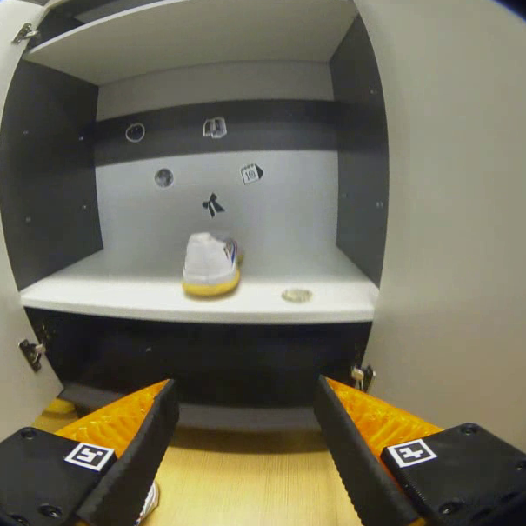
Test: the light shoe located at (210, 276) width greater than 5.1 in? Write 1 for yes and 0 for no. 0
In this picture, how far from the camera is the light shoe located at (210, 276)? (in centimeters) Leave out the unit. 26.4
